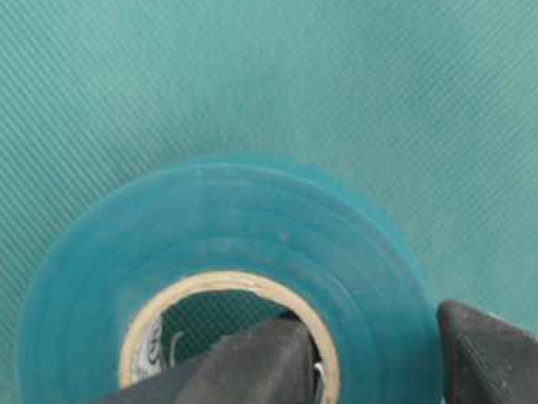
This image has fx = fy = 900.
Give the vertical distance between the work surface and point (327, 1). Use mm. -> About 0 mm.
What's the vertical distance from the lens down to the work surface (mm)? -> About 184 mm.
